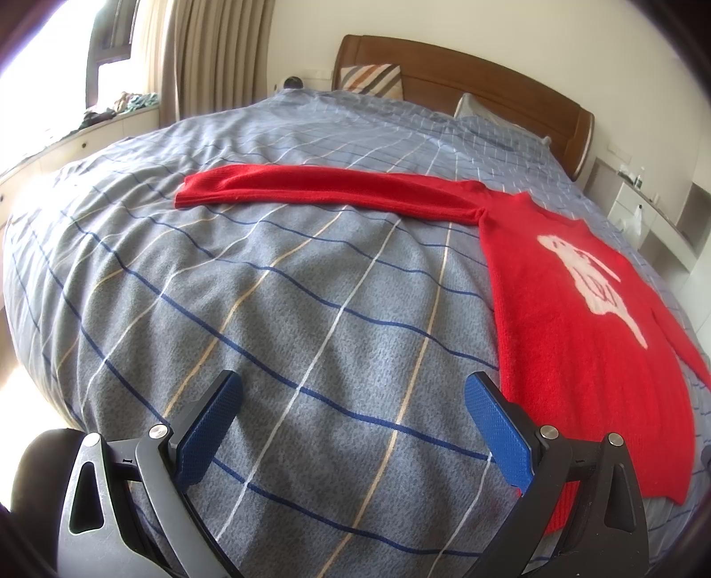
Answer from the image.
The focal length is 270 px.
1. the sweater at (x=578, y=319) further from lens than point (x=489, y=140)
No
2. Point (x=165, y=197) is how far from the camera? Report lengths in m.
0.223 m
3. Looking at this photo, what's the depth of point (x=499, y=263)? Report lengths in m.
0.195 m
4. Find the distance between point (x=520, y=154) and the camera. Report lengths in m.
0.983 m
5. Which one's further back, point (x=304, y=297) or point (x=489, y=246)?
Point (x=489, y=246)
